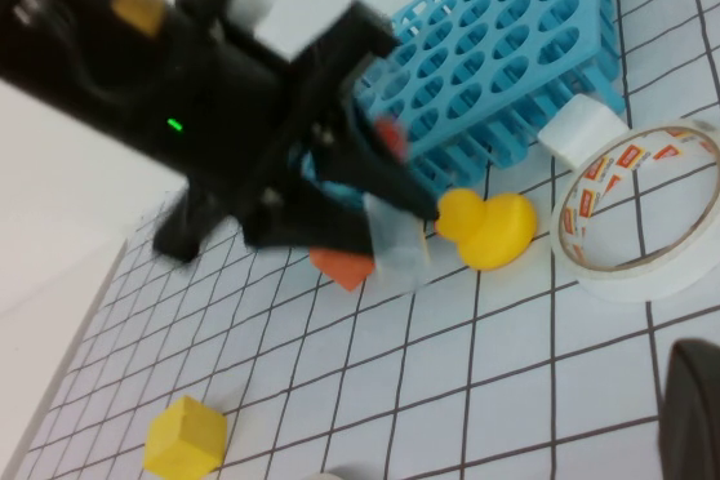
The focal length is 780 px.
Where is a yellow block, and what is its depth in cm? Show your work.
Location: (185, 436)
Endpoints: (147, 434), (225, 443)
Size in pixels = sqrt((225 - 147)^2 + (443 - 434)^2) = 79 px
Real size ≈ 4.7 cm
Distance from the camera = focal length * real size / size in pixels = 780 * 4.7 / 79 = 46.4 cm
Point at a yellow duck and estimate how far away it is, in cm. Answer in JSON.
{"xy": [489, 226], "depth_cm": 40.7}
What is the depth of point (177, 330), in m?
0.631
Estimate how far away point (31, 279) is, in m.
1.034
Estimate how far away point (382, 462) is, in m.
0.386
